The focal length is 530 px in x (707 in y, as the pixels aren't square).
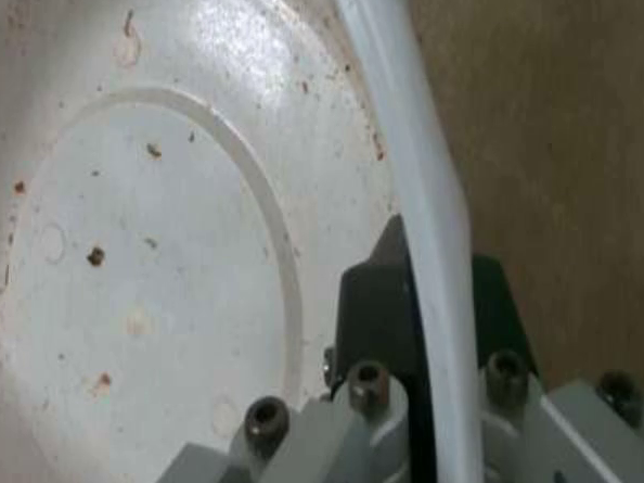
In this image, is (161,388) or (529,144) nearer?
(161,388)

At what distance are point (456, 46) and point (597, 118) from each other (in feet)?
0.67

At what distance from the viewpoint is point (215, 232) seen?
0.19 meters

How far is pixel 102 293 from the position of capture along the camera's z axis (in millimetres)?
198

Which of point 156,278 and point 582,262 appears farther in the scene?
point 582,262

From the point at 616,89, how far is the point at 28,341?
649 mm

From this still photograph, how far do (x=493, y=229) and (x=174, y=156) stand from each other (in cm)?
62.4

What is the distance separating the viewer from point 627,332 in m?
0.64

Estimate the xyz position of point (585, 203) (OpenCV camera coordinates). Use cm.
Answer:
(34.4, -3.6, 65.6)

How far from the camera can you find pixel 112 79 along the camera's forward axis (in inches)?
7.52

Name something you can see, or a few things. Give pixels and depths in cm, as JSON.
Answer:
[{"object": "container", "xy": [154, 248], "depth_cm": 19.2}]

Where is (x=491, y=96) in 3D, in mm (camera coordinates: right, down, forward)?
(237, -150, 708)

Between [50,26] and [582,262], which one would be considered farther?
[582,262]

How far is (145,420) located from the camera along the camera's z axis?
19.4 cm

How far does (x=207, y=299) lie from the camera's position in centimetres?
18.8

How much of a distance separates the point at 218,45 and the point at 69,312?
0.299 ft

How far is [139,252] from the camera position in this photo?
0.636 ft

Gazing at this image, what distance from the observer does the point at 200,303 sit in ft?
0.62
